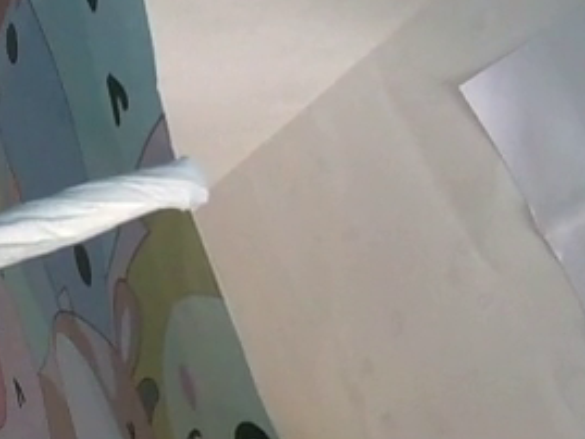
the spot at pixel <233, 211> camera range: 28.8 cm
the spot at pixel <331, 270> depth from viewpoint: 26.2 cm
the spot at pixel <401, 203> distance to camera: 23.6 cm
